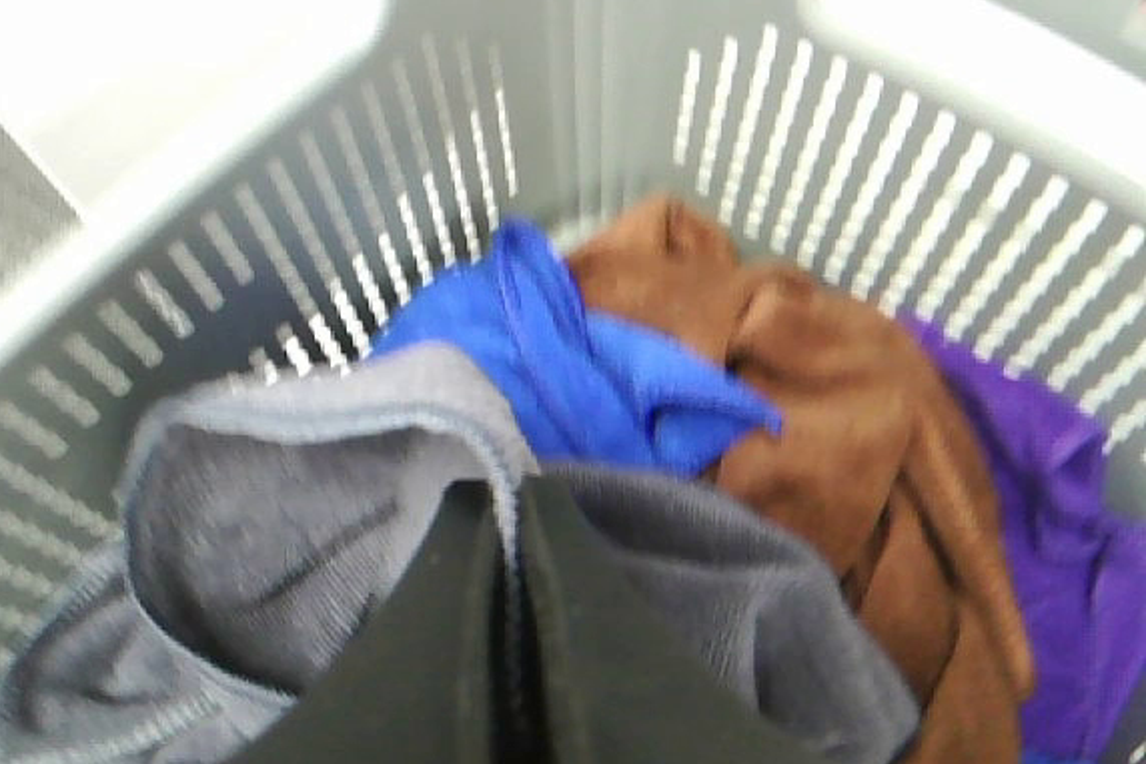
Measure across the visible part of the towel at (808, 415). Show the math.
Physical size ≈ 19.2 cm
Edges: (679, 203), (1019, 759)
Apparent size = √((1019 − 679)² + (759 − 203)²) = 652 px
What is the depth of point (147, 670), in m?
0.271
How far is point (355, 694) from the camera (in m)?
0.074
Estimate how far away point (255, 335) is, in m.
0.279
